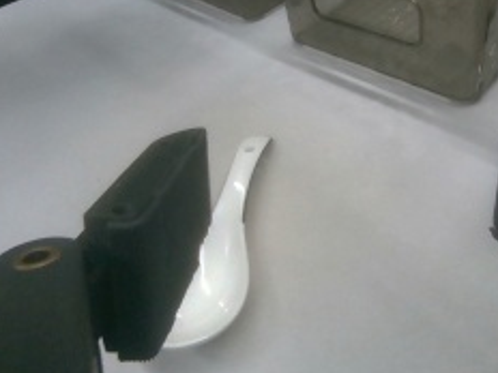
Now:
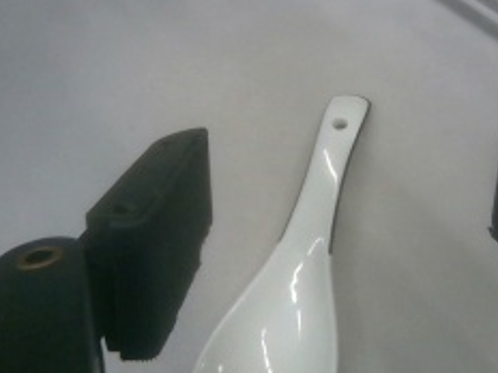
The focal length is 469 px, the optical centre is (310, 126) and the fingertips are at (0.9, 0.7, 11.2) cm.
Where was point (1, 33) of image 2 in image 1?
out of view
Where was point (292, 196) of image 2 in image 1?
[216, 202]
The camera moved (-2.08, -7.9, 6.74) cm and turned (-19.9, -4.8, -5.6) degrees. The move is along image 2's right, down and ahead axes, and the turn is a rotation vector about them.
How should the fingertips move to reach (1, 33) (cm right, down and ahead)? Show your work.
In image 1: out of view, so can't triangulate
Estimated depth ≈ 25.4 cm
Right of the camera ≈ -17.0 cm
Down from the camera ≈ -5.1 cm
From the fingertips = (right, down, depth) - fingertips = (-17.0, -5.1, 25.4) - (0.9, 0.7, 11.2) = (-17.9, -5.8, 14.2) cm
Would the fingertips close on that exact spot? no
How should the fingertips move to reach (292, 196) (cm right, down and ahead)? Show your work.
In image 1: (216, 202)
Lens distortion: small
Corrected for the turn = (216, 202) rotated by (19.9, 4.8, 5.6) degrees = (257, 30)
Shift in y = 30 - 196 = -166 px
Pixels from centre = 30 - 126 = -96 px
Depth = (focal length · move down - pixels from centre · move ahead) / shift = (469 · (-7.9) - (-96) · 6.74) / (-166) = (-3705.1 - (-647.04)) / (-166) = -3058.06 / (-166) = 18.4 cm
Right of the camera = (x - centre x) · depth / focal length = (292 - 310) · 18.4 / 469 = -0.7 cm
Down from the camera = (y - centre y) · depth / focal length = (196 - 126) · 18.4 / 469 = 2.7 cm
From the fingertips = (right, down, depth) - fingertips = (-0.7, 2.7, 18.4) - (0.9, 0.7, 11.2) = (-1.6, 2.0, 7.2) cm
Would the fingertips close on that exact spot? no
